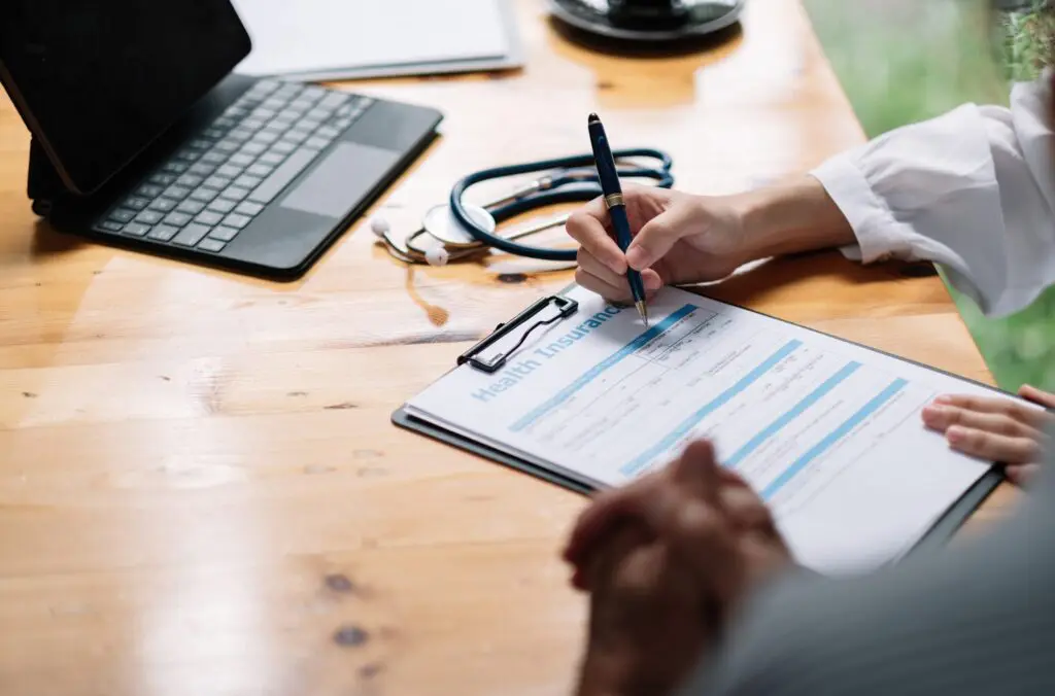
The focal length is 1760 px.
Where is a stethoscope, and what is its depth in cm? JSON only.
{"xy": [484, 220], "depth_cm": 119.5}
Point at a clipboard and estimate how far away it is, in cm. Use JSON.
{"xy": [577, 486], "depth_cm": 97.5}
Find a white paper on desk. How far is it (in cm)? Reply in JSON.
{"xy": [728, 397], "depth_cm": 101.7}
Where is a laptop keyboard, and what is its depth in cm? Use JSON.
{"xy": [233, 167], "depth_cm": 123.3}
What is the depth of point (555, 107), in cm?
135.6
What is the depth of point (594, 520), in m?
0.826
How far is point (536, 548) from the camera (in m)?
0.948
